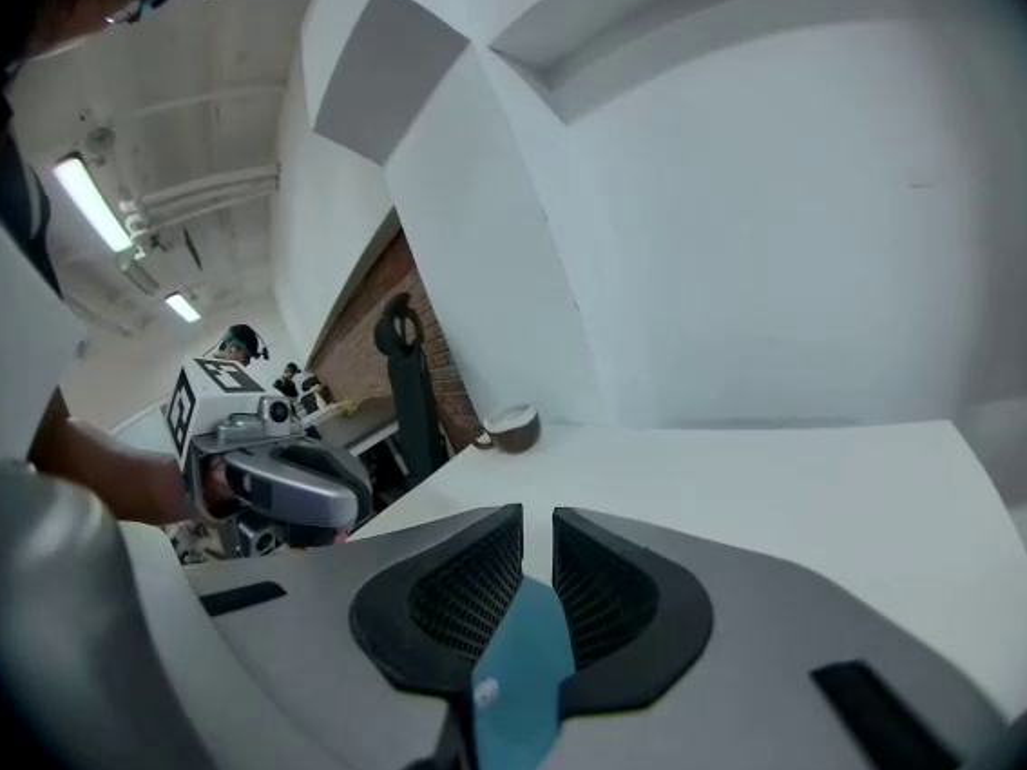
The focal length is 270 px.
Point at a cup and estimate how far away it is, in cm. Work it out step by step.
Position in the image: (509, 428)
Edge pixels: (480, 429), (538, 429)
Apparent size = 538 − 480 = 58 px
Physical size ≈ 10.3 cm
Depth = focal length × physical size / apparent size = 270 × 10.3 / 58 = 47.9 cm
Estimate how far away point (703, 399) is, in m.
0.514
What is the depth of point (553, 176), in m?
0.391
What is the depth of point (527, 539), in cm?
28.9
